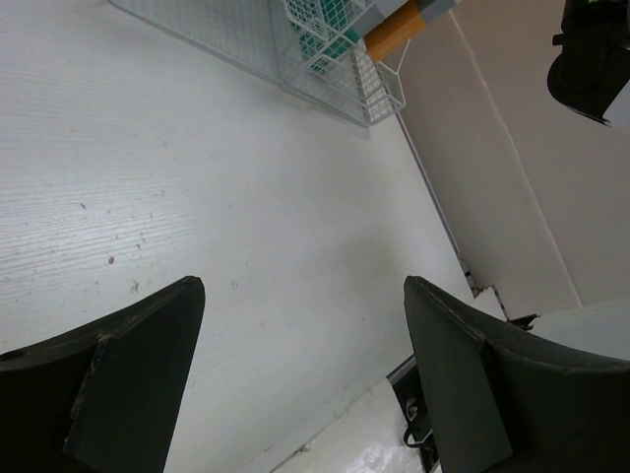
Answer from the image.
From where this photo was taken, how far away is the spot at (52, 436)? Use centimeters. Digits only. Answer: 6.6
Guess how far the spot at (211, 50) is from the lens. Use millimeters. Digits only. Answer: 448
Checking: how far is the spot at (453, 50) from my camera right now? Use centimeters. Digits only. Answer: 72.5
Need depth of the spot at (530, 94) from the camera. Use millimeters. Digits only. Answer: 656
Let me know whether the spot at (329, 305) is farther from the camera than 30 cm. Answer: yes
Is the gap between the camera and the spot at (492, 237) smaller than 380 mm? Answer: no
